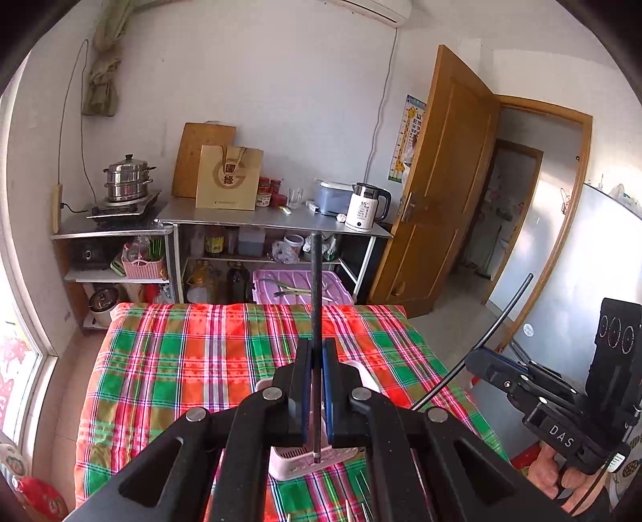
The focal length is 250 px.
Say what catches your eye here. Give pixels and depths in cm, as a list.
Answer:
- white kettle (367, 207): 117.5 cm
- steamer pot (127, 179): 82.3 cm

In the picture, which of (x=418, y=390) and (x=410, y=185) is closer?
(x=418, y=390)

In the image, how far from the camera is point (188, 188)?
1.184m

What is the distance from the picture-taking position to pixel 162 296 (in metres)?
1.145

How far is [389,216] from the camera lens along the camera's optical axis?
4.898 feet

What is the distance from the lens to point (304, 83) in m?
1.108

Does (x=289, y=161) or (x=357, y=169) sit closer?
(x=289, y=161)

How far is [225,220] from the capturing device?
1.002 m

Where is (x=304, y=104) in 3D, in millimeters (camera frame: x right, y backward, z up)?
(-80, -1186, 1043)

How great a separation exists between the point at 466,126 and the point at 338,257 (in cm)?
126.1

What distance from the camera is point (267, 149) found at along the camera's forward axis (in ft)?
4.188

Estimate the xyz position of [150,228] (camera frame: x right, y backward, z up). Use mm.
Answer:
(-713, -857, 225)

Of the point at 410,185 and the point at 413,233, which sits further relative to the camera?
the point at 413,233

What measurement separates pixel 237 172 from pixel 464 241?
298.0 centimetres

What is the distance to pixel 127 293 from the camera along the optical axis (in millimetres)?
1166

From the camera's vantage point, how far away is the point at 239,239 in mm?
1376

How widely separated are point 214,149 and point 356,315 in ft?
3.124

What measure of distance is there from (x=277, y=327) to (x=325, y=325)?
0.116 meters
